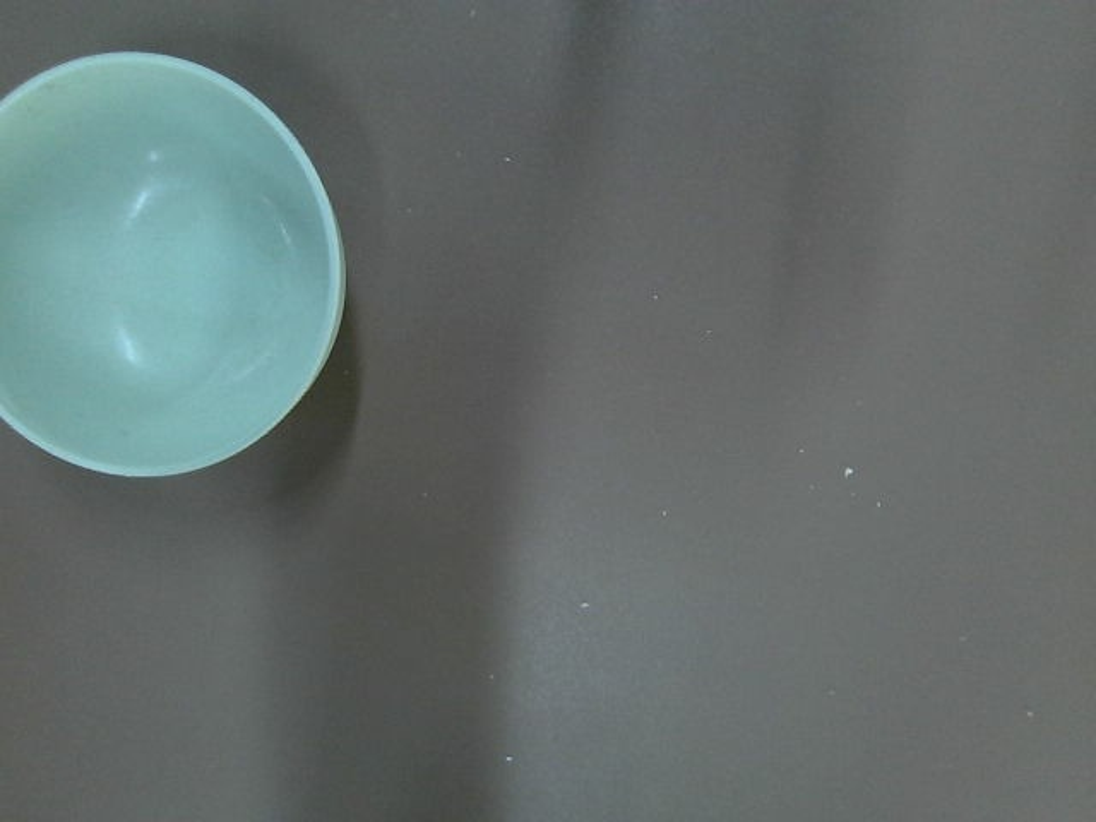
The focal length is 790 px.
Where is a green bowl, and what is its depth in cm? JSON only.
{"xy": [173, 274], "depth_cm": 30.7}
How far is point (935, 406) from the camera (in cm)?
30.0
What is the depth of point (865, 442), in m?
0.303
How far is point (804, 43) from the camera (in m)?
0.291
